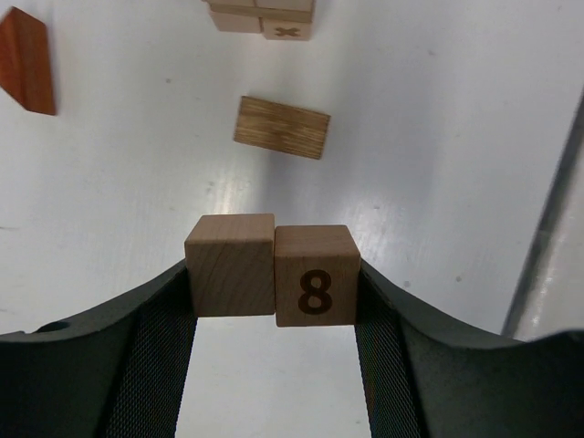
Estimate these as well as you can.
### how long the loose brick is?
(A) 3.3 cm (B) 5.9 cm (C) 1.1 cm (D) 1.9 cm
(B)

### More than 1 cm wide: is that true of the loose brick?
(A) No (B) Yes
(B)

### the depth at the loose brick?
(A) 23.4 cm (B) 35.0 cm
(A)

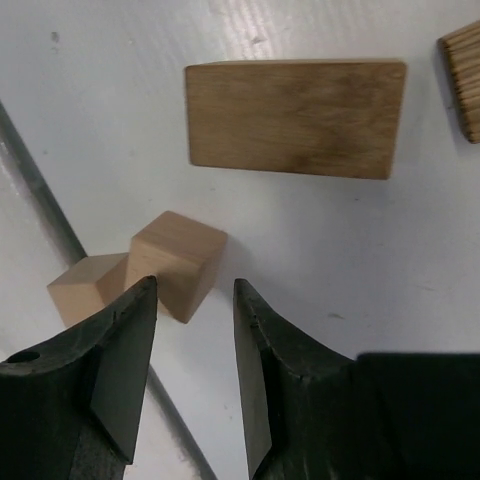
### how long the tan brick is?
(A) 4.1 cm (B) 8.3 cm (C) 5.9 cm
(C)

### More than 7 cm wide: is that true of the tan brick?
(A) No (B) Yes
(A)

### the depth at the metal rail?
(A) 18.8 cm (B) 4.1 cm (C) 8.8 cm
(A)

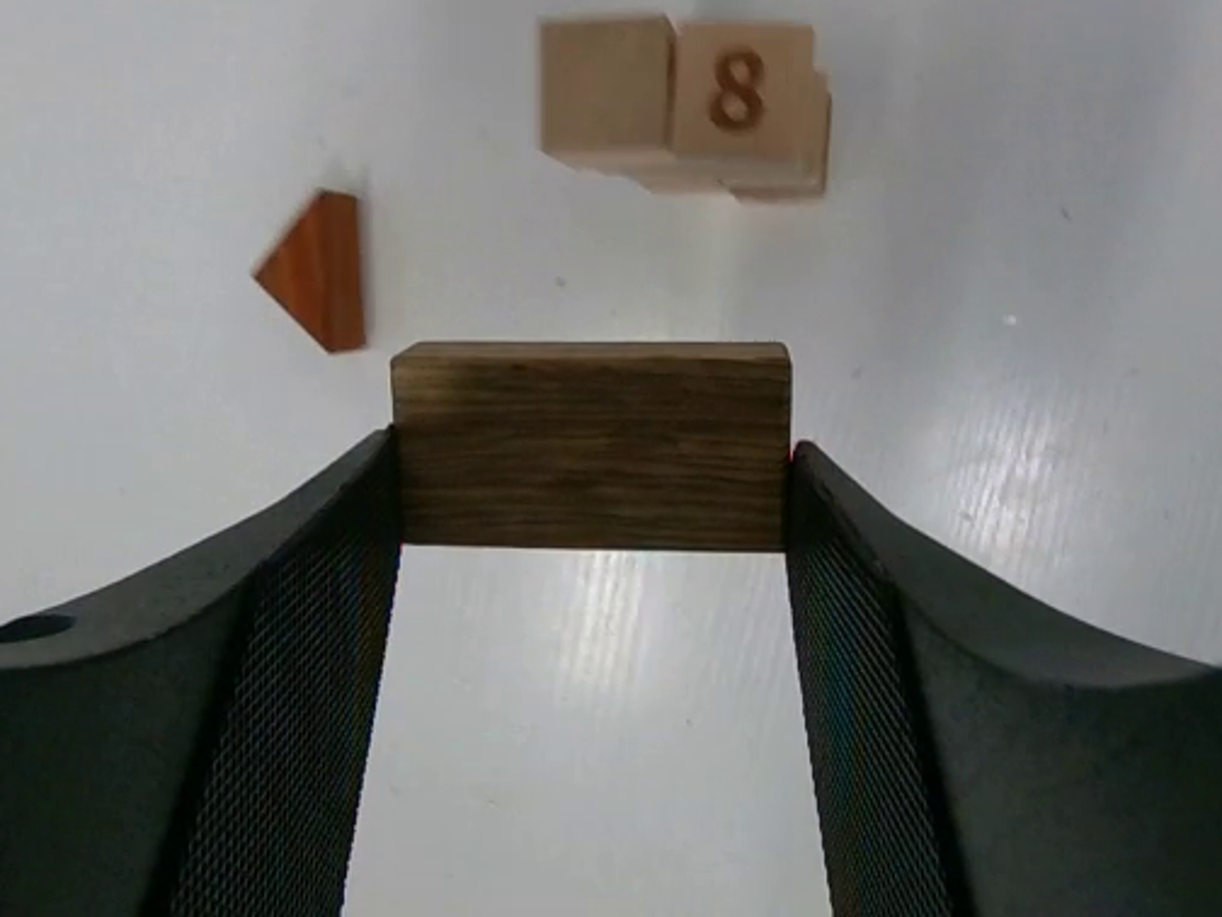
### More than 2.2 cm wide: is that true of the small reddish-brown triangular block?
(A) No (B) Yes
(B)

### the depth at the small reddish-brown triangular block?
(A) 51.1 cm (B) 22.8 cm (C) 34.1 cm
(C)

